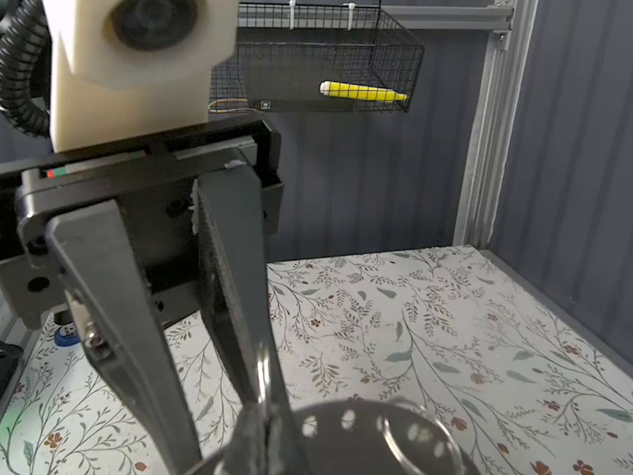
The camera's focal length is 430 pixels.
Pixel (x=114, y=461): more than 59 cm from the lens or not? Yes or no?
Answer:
No.
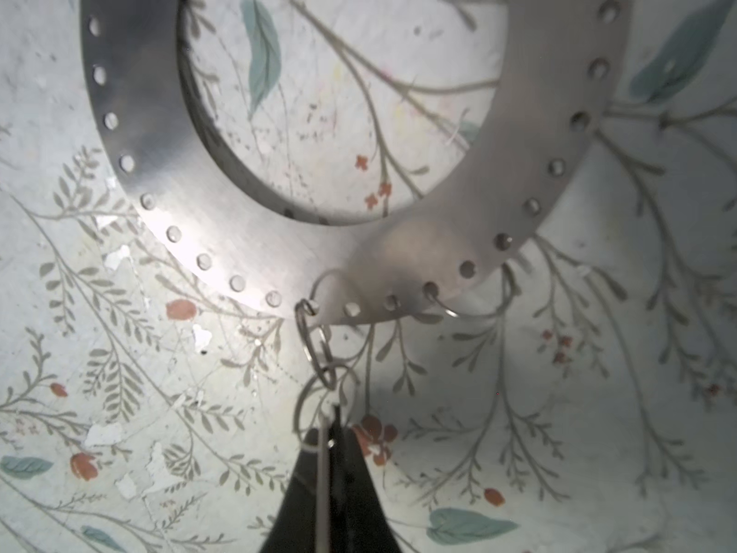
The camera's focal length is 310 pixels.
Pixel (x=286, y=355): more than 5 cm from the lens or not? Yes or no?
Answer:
Yes.
